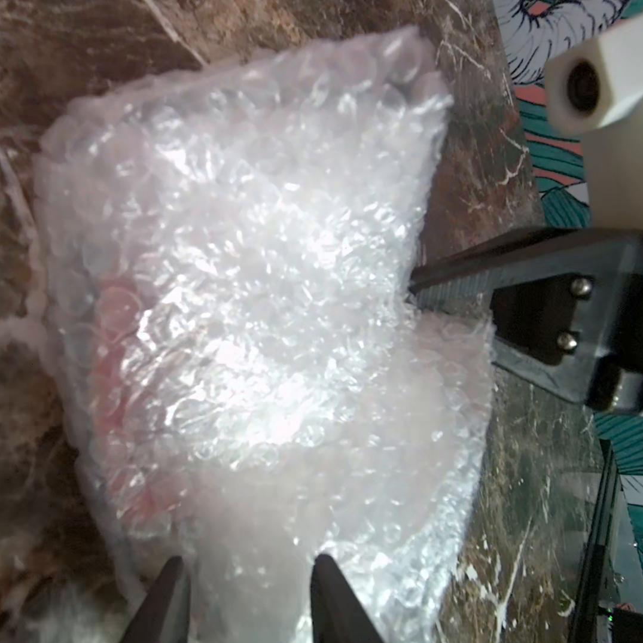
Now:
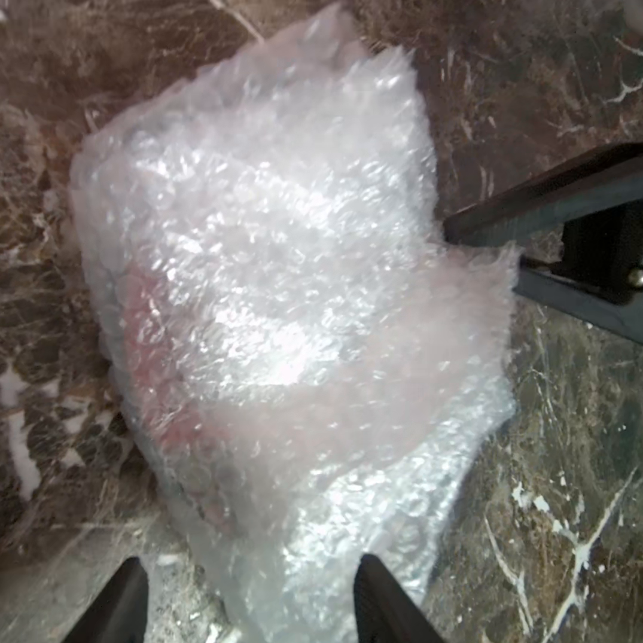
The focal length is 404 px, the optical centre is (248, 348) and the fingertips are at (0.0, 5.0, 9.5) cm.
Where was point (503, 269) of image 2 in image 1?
[480, 342]
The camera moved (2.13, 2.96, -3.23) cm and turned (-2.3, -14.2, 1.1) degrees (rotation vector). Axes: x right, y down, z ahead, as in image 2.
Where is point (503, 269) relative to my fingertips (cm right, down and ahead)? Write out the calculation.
In image 1: (480, 342)
Lens distortion: small
Without the rotation = (480, 342) rotated by (2.3, 14.2, -1.1) degrees = (639, 316)
Parallax in x = 639 - 503 = 136 px
Pixels from centre = 639 - 248 = 391 px
Depth = (focal length × move right - pixels from centre × move ahead) / parallax = (404 × 2.13 - 391 × (-3.23)) / 136 = (860.52 - (-1262.93)) / 136 = 2123.45 / 136 = 15.6 cm
Right of the camera ≈ 9.9 cm
Down from the camera ≈ -2.8 cm
From the fingertips = (right, down, depth) - fingertips = (9.9, -2.8, 15.6) - (0.0, 5.0, 9.5) = (9.9, -7.8, 6.1) cm
Would the fingertips close on that exact spot? no
